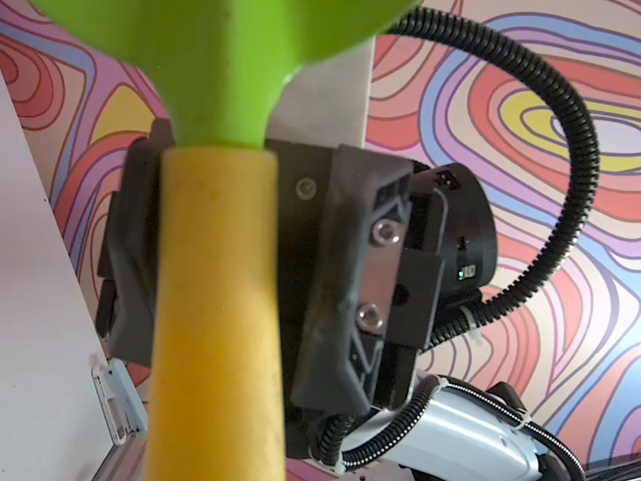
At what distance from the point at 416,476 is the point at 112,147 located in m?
0.544

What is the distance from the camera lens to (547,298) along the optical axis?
746mm

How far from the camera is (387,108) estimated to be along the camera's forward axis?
0.700 meters

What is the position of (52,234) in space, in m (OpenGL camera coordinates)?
(-0.349, 0.010, -0.583)

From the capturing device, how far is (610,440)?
0.778 m

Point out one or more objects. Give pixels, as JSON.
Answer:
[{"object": "yellow handle", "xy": [213, 389]}]

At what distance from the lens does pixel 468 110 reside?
71.1 cm

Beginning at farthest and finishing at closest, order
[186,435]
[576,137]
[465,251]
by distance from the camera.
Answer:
[465,251]
[576,137]
[186,435]

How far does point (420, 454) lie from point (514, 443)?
88 mm

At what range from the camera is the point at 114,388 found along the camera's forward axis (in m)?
0.583

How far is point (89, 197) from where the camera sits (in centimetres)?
66.9

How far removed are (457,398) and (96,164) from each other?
548mm

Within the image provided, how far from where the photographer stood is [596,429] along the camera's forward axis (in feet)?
2.539

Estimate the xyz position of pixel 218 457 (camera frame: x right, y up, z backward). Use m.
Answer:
(-0.015, -0.029, -0.067)

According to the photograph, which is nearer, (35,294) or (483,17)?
(35,294)

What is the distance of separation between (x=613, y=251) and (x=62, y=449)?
2.377ft

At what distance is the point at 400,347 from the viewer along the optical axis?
0.166 m

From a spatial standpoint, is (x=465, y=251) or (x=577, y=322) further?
(x=577, y=322)
